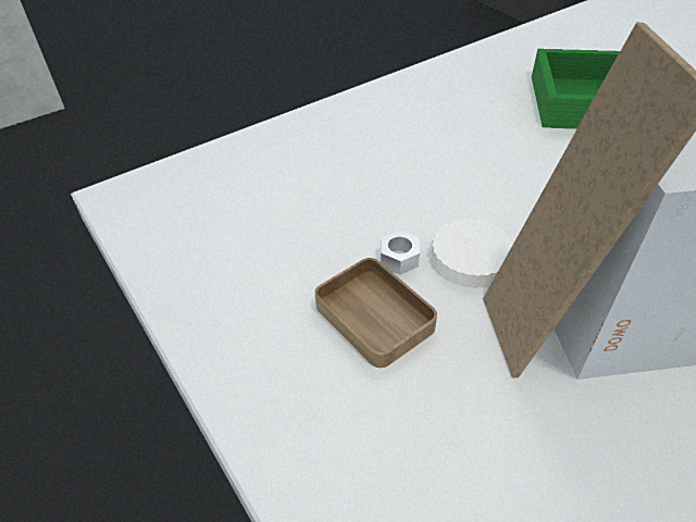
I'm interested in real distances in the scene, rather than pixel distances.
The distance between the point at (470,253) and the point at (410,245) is 1.6 inches.
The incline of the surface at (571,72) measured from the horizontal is 90°.
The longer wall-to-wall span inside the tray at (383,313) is 2.5 inches.
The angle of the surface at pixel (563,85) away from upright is 90°.
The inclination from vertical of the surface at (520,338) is 13°.
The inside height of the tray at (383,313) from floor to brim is 0.4 inches.
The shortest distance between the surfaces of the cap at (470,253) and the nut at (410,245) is 0.4 inches.
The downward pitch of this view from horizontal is 46°.
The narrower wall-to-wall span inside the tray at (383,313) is 1.8 inches.
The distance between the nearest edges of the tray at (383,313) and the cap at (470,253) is 1.2 inches.
